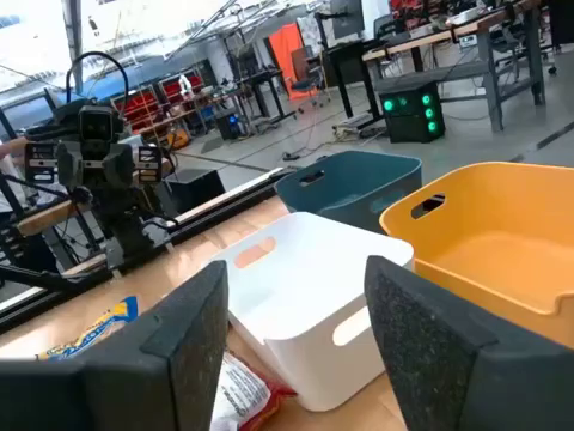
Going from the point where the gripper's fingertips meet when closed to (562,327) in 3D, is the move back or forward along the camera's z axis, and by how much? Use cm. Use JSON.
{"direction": "forward", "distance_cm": 15.0}

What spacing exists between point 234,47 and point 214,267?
15.942ft

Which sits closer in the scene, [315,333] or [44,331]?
[315,333]

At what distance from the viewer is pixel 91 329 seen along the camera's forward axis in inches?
17.66

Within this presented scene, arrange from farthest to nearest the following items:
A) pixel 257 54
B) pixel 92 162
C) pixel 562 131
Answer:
pixel 257 54, pixel 562 131, pixel 92 162

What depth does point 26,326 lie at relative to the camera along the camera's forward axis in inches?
24.58

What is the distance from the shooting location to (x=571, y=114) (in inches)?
107.01

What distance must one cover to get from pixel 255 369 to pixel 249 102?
4645mm

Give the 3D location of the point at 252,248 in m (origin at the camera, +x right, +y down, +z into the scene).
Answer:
(-0.041, 0.038, 0.449)

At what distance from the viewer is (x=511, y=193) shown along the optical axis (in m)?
0.407

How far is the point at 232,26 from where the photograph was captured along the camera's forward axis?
441.8cm

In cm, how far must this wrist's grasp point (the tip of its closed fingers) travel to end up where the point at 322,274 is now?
31.9

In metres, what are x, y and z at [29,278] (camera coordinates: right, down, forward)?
(-0.463, 0.113, 0.655)

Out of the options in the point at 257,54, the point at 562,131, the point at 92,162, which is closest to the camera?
the point at 92,162

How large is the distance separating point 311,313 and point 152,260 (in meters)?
0.425

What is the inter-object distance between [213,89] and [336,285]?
455.8cm

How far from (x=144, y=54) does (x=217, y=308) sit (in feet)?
15.828

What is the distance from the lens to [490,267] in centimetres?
39.4

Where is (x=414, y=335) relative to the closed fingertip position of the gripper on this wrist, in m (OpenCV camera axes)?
(0.024, 0.006, -0.029)

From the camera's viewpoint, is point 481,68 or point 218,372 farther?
point 481,68

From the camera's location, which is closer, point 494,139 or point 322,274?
point 322,274

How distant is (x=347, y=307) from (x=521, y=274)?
0.203 metres

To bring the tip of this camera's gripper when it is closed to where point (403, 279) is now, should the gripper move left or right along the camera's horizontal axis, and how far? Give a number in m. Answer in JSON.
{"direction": "right", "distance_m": 0.025}

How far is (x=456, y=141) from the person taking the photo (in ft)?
9.697

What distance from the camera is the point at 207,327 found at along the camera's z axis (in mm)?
79

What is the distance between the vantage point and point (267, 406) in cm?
29.1

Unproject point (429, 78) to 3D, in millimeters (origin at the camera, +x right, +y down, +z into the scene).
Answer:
(1067, -1029, 2980)
